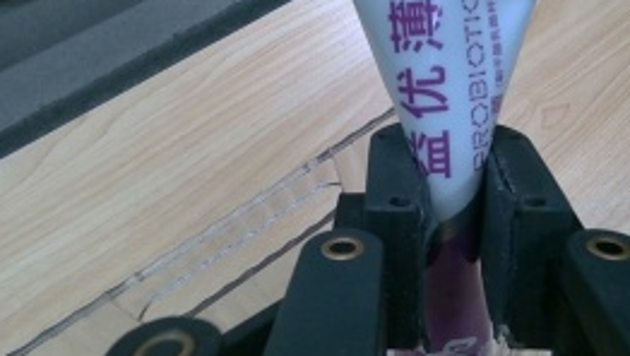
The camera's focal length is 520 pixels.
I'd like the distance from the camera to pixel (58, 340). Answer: Depth: 11.1 centimetres.
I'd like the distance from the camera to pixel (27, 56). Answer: Depth: 135.6 centimetres.
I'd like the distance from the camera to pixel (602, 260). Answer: Depth: 6.6 centimetres.
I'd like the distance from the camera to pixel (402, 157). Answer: Depth: 9.0 centimetres.
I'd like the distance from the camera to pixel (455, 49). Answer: Depth: 7.7 centimetres.
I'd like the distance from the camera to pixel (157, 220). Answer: Depth: 26.7 centimetres.
